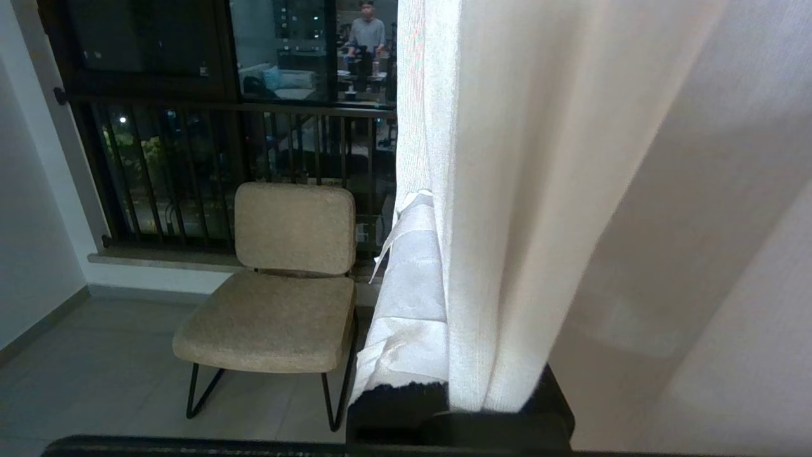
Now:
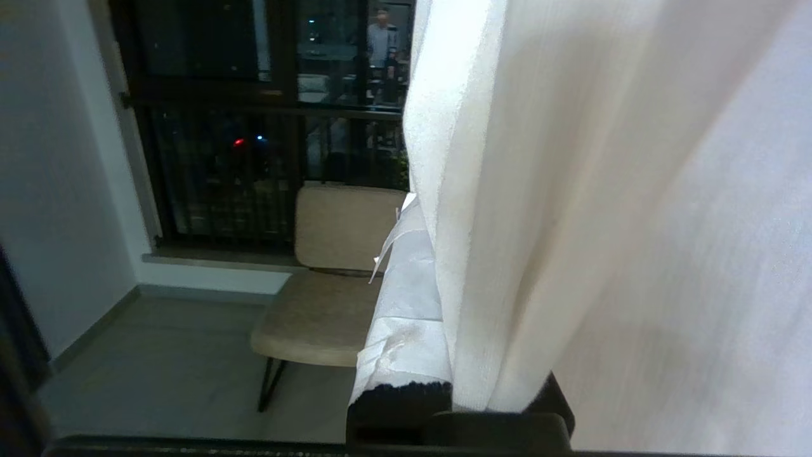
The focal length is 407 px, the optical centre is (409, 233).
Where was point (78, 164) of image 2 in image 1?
[9, 160]
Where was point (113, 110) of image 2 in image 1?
[47, 106]
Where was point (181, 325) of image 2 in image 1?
[123, 327]
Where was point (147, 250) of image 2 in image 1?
[93, 250]
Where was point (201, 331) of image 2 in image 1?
[143, 333]
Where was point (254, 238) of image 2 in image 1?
[204, 238]
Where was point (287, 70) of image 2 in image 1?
[226, 65]
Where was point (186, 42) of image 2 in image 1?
[121, 36]
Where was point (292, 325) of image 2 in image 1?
[221, 328]
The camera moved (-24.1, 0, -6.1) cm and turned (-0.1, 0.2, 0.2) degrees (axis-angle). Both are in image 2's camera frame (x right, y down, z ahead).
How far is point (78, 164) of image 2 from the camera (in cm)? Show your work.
Same point in image 1: (9, 160)
Lens distortion: too large to triangulate
Estimated depth ~ 167.3 cm
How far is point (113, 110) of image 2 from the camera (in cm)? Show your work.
Same point in image 1: (47, 106)
Lens distortion: too large to triangulate
Estimated depth ~ 169.9 cm
